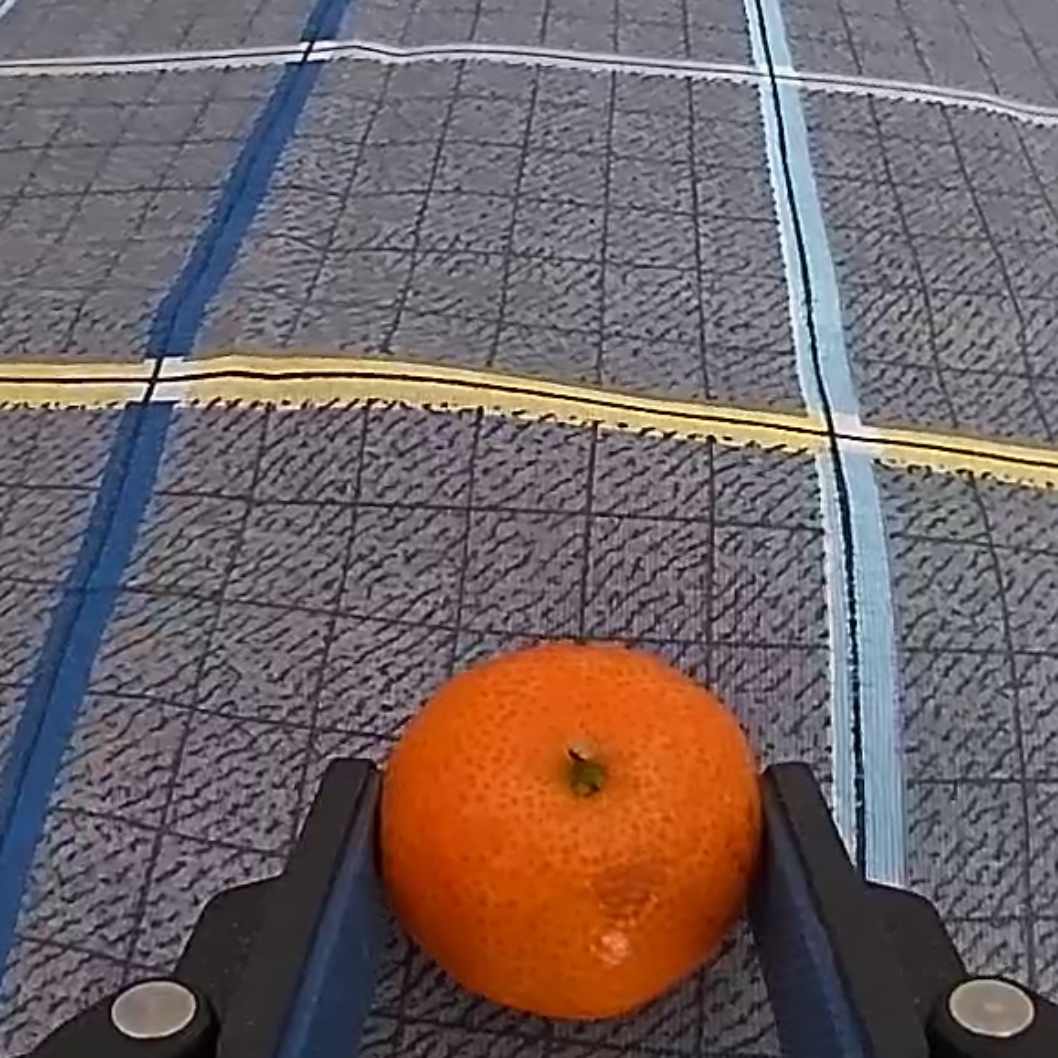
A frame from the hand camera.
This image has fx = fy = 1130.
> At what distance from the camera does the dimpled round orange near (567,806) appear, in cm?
9.8 centimeters
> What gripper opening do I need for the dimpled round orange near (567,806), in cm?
3.6 centimeters
